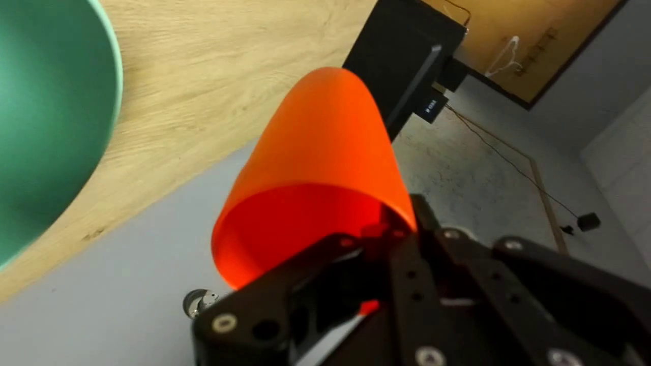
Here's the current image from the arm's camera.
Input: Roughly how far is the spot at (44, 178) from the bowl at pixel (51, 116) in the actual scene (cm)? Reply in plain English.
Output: The 3D distance between the spot at (44, 178) and the bowl at pixel (51, 116) comes to 2.9 centimetres.
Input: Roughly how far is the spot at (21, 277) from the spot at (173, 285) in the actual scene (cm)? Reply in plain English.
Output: The 3D distance between the spot at (21, 277) and the spot at (173, 285) comes to 16.8 centimetres.
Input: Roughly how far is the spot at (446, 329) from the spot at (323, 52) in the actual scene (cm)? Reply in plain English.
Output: The 3D distance between the spot at (446, 329) and the spot at (323, 52) comes to 66.4 centimetres.
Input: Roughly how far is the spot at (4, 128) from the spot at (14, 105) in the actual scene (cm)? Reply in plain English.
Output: The 3D distance between the spot at (4, 128) and the spot at (14, 105) comes to 1.3 centimetres.
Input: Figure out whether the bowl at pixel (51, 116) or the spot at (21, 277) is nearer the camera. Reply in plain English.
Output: Comparing the spot at (21, 277) with the bowl at pixel (51, 116), the nearer to the camera is the bowl at pixel (51, 116).
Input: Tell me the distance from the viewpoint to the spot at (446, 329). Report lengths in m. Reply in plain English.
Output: From the viewpoint of this photo, the spot at (446, 329) is 0.076 metres away.
